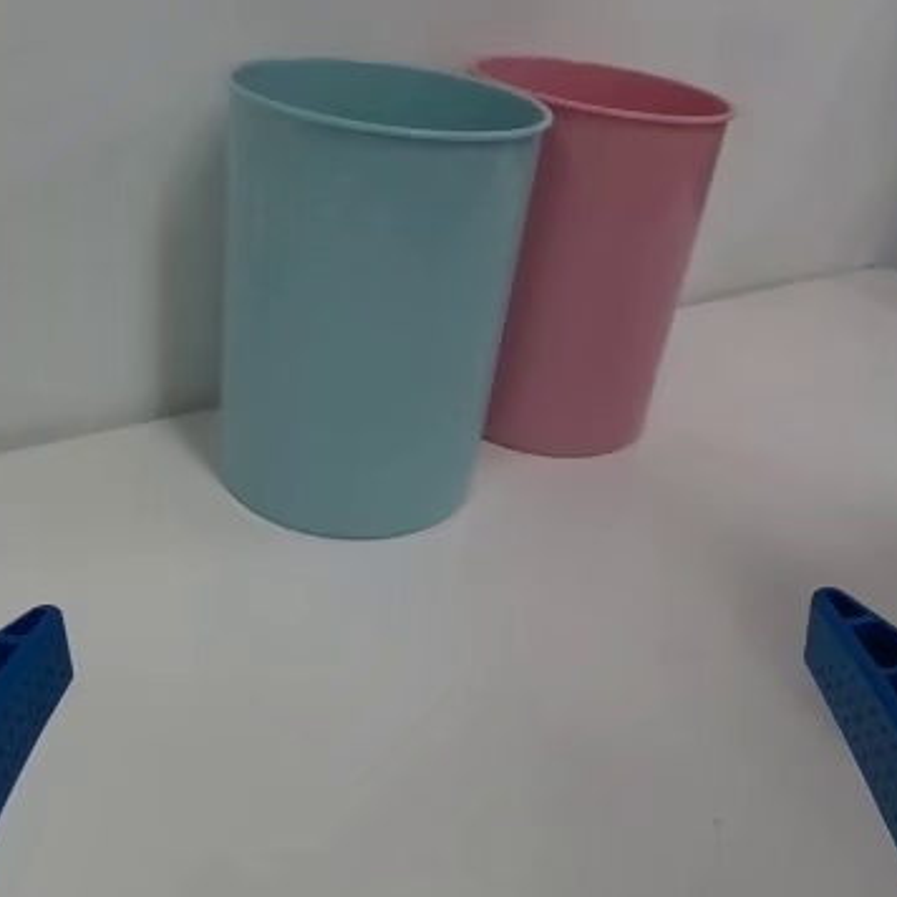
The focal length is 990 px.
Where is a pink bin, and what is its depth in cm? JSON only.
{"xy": [598, 258], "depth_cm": 56.4}
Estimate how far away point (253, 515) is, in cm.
52.1
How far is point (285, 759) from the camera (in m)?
0.376
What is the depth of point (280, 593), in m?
0.468
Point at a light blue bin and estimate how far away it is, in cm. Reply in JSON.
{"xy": [371, 296], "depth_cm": 45.6}
